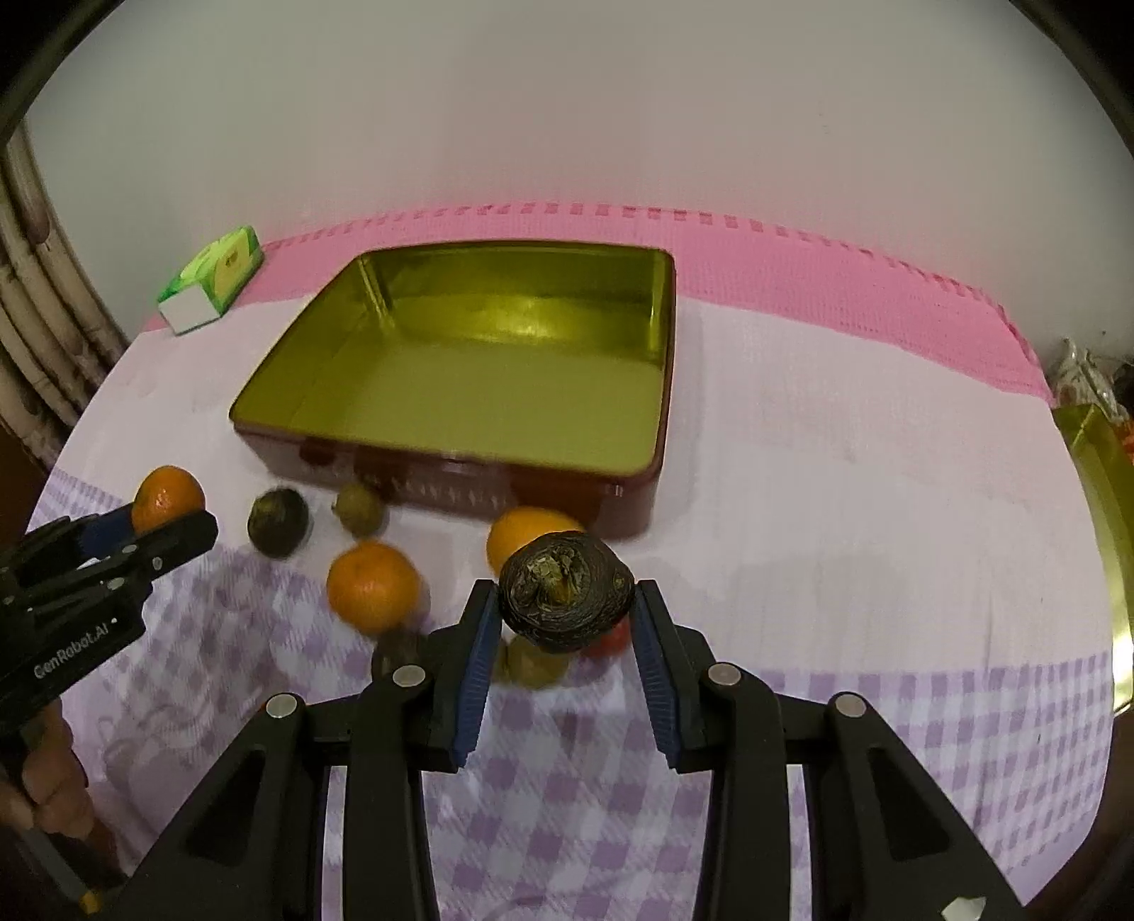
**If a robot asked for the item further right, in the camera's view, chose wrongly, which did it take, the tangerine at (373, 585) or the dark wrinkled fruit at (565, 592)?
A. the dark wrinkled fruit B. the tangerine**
B. the tangerine

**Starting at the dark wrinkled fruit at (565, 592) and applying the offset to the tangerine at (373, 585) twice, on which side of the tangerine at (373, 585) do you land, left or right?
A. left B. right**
A. left

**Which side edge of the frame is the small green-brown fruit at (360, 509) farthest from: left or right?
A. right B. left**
A. right

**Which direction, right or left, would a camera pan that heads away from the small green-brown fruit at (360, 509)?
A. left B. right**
B. right

